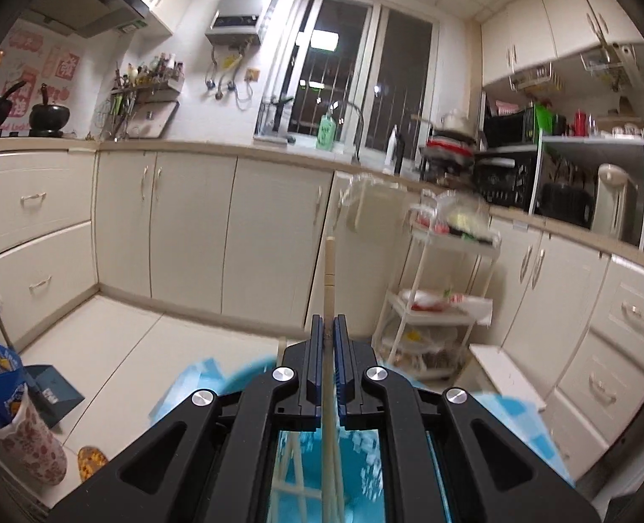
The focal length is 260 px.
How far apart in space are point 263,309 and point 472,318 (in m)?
0.875

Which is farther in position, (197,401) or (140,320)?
(140,320)

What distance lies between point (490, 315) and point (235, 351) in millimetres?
1044

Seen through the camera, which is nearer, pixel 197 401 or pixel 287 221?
pixel 197 401

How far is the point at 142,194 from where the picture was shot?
925 mm

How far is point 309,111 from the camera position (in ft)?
4.867

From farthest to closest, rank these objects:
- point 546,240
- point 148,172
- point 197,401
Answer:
point 148,172
point 546,240
point 197,401

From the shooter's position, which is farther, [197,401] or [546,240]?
[546,240]

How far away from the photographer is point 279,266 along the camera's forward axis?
105.0cm

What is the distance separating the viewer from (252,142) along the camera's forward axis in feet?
4.646

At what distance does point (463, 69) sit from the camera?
130.6 cm

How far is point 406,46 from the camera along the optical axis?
4.387ft

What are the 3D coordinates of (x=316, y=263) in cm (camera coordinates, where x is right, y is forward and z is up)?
(-2.1, 105.4, -0.7)

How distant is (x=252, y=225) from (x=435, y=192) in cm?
74.2

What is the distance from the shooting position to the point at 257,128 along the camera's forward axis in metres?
1.397

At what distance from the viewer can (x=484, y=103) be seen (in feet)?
3.404

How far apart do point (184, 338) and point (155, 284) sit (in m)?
0.302

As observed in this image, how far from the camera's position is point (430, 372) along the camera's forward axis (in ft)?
3.095

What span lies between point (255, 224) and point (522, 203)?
50.33 inches

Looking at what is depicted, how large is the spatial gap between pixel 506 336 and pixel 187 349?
1326 millimetres

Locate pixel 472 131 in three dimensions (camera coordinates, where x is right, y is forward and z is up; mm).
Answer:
(883, 1192, 758)

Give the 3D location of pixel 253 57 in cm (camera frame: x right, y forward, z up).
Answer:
(-43.9, 122.7, 129.4)

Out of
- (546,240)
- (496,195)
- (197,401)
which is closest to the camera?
(197,401)
